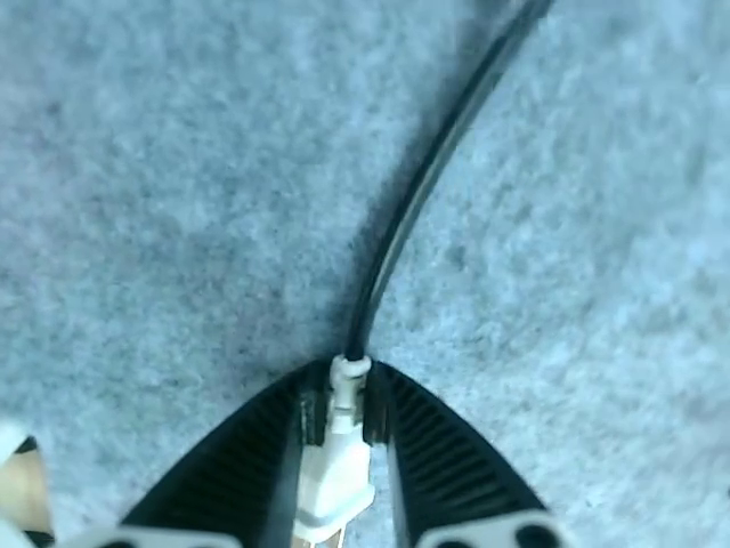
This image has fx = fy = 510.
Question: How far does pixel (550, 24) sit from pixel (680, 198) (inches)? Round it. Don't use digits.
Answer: Two inches

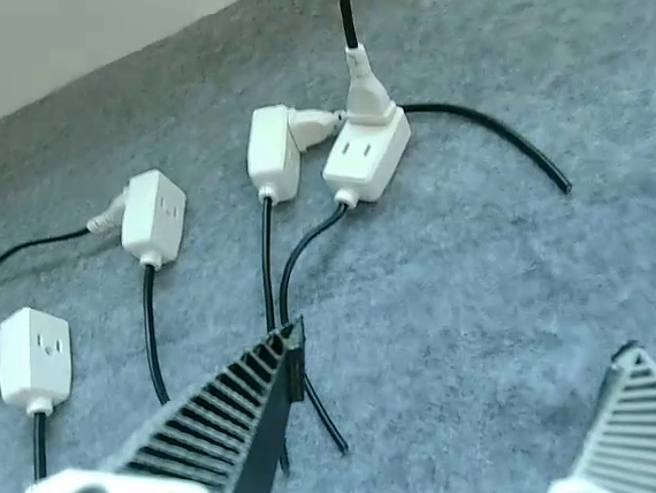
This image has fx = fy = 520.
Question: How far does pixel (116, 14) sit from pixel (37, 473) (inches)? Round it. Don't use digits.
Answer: Fourteen inches

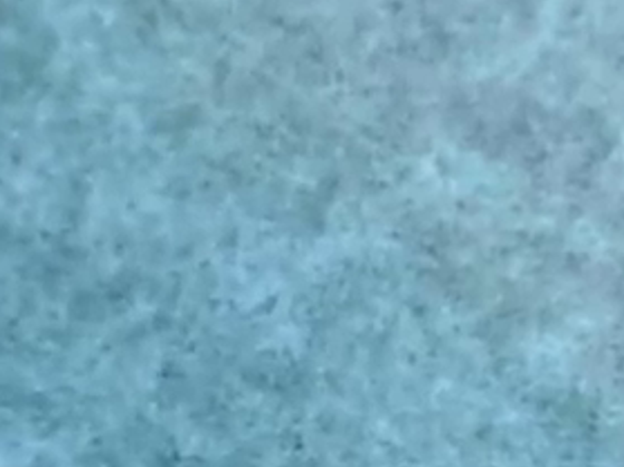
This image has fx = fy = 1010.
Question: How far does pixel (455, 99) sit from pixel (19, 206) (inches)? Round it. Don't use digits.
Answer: Two inches

